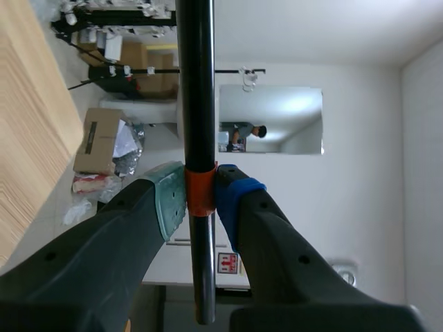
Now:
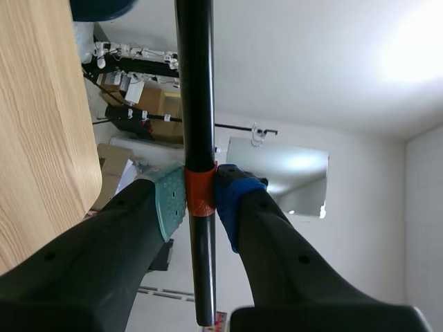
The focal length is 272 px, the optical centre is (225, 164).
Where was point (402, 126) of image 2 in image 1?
[397, 50]
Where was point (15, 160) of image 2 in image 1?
out of view
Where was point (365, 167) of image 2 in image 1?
[361, 100]
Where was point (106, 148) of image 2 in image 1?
[96, 111]
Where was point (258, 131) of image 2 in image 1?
[245, 71]
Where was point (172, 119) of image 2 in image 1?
[156, 71]
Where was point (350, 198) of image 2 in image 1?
[347, 132]
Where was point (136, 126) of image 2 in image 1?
[121, 84]
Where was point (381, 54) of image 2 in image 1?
out of view
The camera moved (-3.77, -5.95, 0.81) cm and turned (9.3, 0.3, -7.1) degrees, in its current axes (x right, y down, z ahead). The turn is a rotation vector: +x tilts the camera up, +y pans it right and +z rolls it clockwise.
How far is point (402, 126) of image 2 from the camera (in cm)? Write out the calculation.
In image 1: (397, 50)
Lens distortion: small
With the camera's turn undone = (397, 50) rotated by (-9.3, -0.3, 7.1) degrees = (397, 120)
Disparity in y = 120 − 126 = -6 px, too small to triangulate
Depth by eye ≈ 224.1 cm
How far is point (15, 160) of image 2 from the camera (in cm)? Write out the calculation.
In image 1: out of view, so can't triangulate
Depth by eye ≈ 31.6 cm
